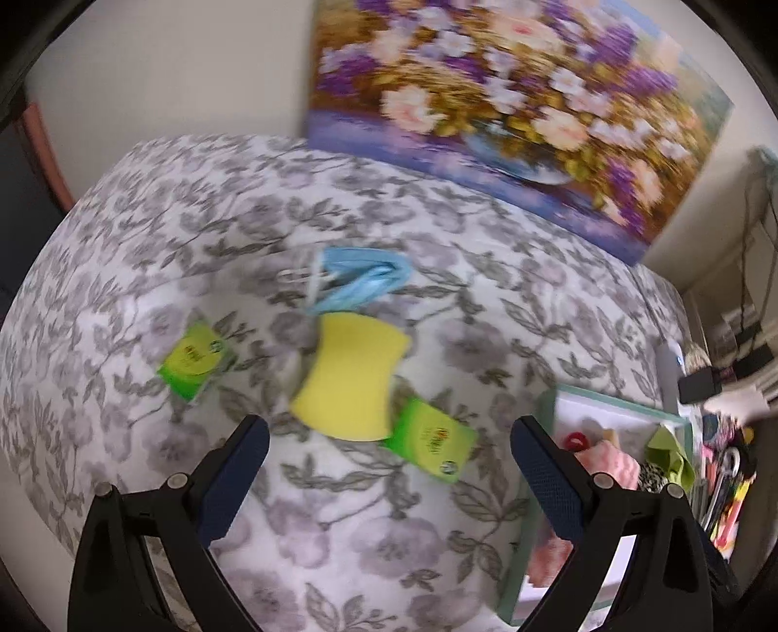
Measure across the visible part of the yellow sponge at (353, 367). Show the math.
Physical span ≈ 9.6 cm
Edges: (336, 438), (366, 316)
Apparent span = √((366 - 336)² + (438 - 316)²) = 126 px
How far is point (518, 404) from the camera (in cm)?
25.7
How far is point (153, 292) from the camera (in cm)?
24.9
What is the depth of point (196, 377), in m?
0.21
